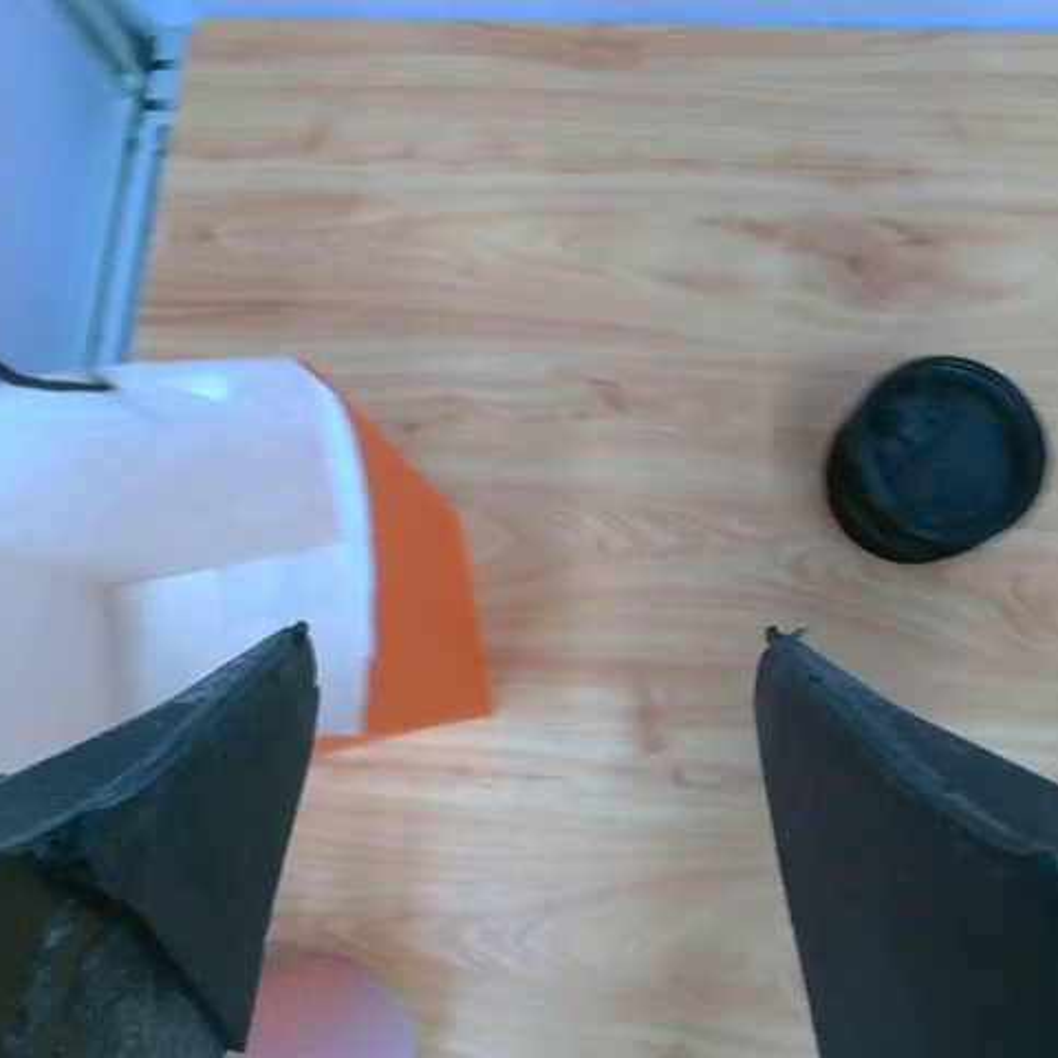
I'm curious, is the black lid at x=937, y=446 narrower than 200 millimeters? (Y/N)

Y

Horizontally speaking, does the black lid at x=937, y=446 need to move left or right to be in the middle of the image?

Left

